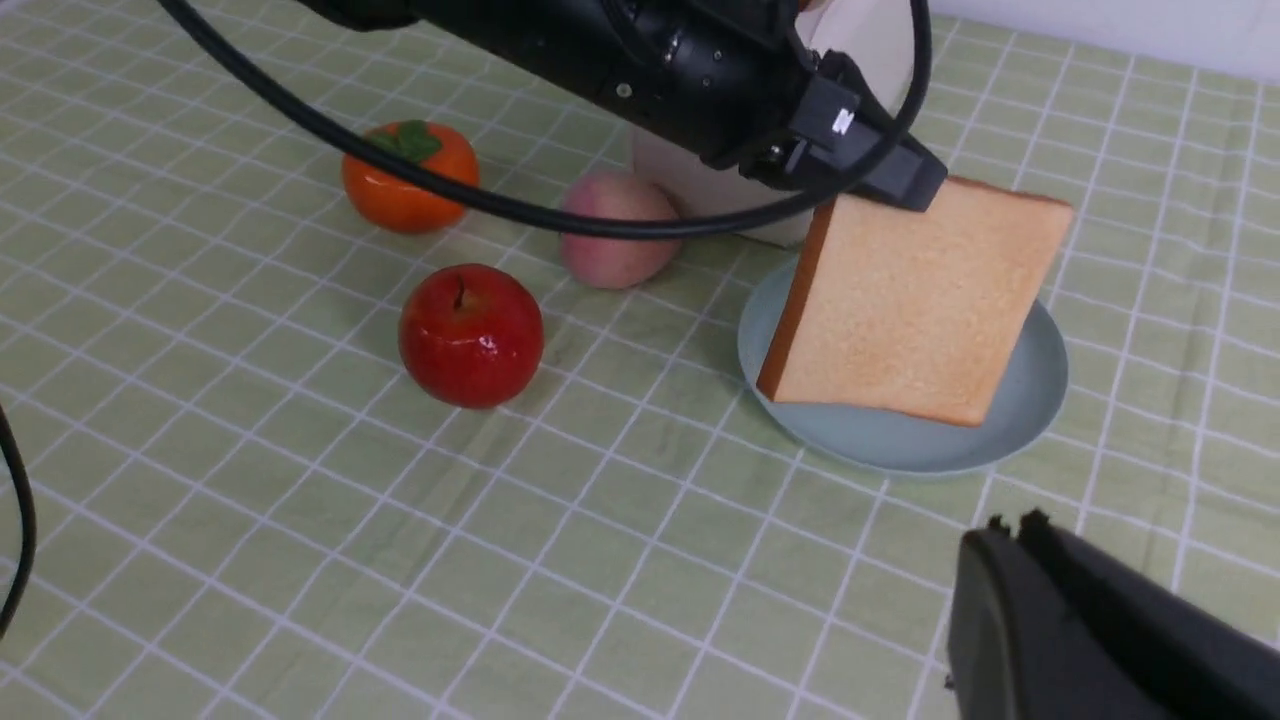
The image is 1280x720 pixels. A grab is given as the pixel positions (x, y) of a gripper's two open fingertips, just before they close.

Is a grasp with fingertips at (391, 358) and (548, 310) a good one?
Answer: Yes

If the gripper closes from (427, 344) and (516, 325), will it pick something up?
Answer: No

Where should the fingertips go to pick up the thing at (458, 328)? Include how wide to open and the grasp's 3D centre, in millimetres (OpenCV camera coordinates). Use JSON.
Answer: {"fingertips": [[391, 356], [550, 314]], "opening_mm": 90, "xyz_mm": [-104, -23, 507]}

